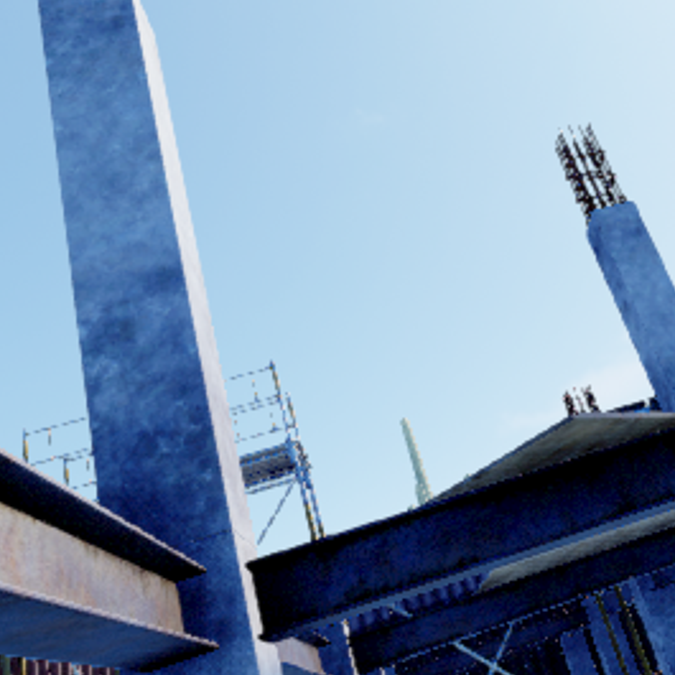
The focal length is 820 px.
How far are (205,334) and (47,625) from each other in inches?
102

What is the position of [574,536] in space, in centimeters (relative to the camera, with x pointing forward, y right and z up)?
(423, 128, -105)

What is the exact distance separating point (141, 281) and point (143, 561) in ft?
5.88

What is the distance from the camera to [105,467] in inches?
177

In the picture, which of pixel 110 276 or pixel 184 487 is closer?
pixel 184 487

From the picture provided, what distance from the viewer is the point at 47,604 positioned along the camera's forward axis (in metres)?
2.38

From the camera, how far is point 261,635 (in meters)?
4.19

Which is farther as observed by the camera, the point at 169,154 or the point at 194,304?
the point at 169,154

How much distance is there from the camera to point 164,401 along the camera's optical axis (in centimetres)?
461

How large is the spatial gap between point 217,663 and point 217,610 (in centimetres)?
24

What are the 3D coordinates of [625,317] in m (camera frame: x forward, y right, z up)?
(10.27, 3.85, 0.28)

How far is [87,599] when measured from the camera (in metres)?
3.08

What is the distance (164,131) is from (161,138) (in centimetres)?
23

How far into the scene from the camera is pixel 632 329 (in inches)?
398

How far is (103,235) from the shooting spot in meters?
5.08

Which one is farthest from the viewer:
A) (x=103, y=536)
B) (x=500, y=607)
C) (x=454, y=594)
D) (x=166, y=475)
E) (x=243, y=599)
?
(x=454, y=594)

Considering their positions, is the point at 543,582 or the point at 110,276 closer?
the point at 110,276

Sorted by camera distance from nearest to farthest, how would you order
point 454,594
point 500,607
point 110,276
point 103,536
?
point 103,536 → point 110,276 → point 500,607 → point 454,594

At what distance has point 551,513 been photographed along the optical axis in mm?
4358

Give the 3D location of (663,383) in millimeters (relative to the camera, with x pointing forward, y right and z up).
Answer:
(9546, 4065, -561)

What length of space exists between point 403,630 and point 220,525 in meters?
5.32

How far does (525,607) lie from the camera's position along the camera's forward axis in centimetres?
886

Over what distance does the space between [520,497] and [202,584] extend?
5.50 ft
